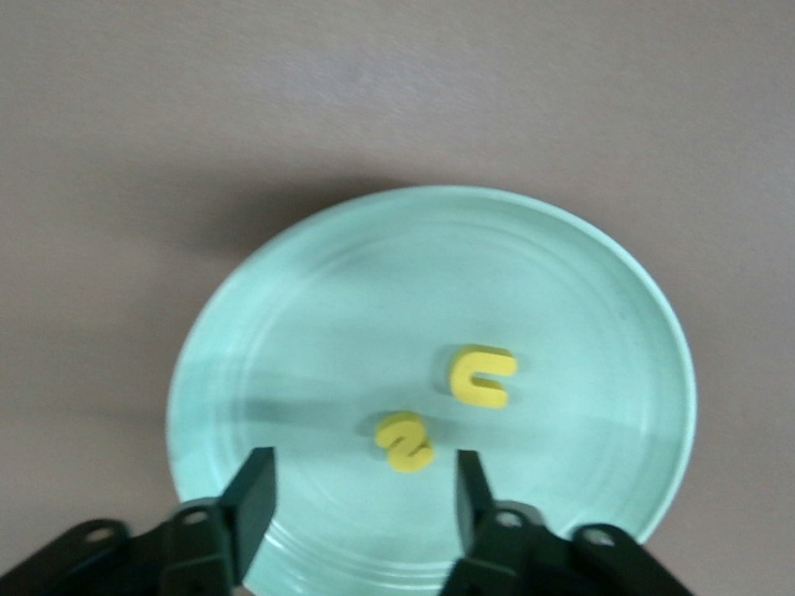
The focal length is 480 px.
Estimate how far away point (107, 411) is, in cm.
19.9
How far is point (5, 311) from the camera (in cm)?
18.4
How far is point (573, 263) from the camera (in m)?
0.17
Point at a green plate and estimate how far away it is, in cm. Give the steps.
Pixel: (536, 287)
Opposite edges: (169, 455), (678, 323)
Span in the image = sqrt((678 - 169)^2 + (455 - 323)^2) = 526 px
Real span ≈ 18.7 cm
Depth = focal length * real span / span in the image = 480 * 18.7 / 526 = 17.1 cm
